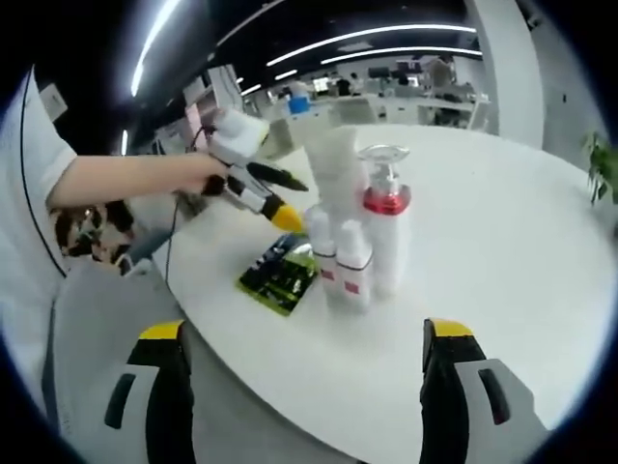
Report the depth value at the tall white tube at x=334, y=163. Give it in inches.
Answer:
7.0
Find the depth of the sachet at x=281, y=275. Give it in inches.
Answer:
11.8
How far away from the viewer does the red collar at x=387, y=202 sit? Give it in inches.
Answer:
6.2
